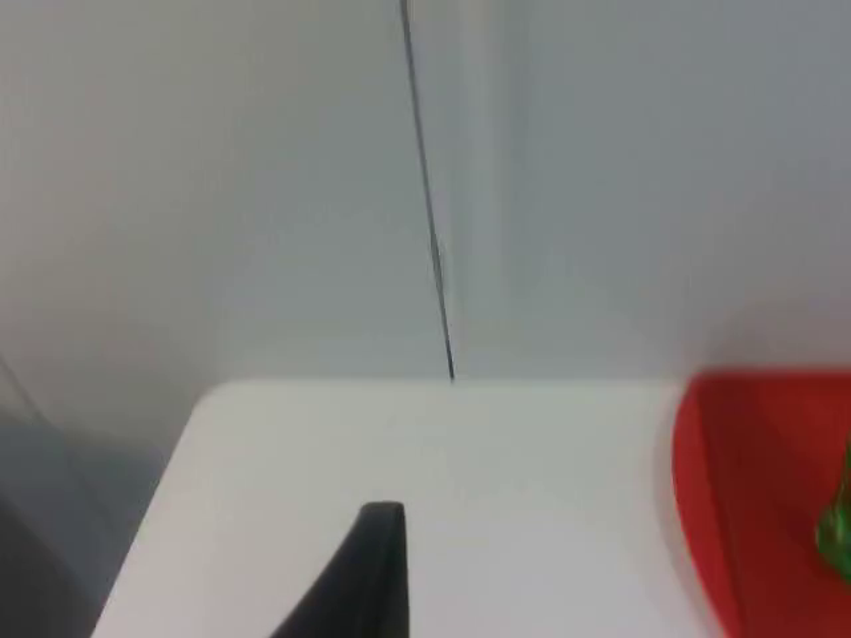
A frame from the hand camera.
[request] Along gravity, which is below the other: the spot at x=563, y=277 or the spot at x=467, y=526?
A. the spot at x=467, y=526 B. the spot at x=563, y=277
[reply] A
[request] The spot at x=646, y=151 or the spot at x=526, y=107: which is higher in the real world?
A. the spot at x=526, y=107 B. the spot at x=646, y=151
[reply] A
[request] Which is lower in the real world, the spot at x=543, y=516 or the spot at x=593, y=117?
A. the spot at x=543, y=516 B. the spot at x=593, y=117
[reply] A
